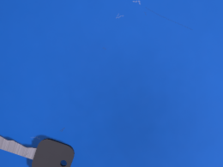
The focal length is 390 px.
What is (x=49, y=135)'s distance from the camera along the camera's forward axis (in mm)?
238

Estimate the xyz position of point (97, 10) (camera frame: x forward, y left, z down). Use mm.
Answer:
(233, 8, -43)

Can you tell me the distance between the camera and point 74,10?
0.766ft

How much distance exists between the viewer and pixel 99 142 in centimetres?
23.6

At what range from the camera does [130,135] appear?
23.5cm

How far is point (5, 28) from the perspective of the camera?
23.7 cm

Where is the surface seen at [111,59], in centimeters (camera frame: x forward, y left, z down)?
(23.3, 0.0, -1.4)

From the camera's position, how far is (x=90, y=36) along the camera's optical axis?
234 millimetres

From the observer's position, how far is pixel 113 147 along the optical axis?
236 mm

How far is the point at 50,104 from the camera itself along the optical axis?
0.237m

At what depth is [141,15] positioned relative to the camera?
23.1 cm
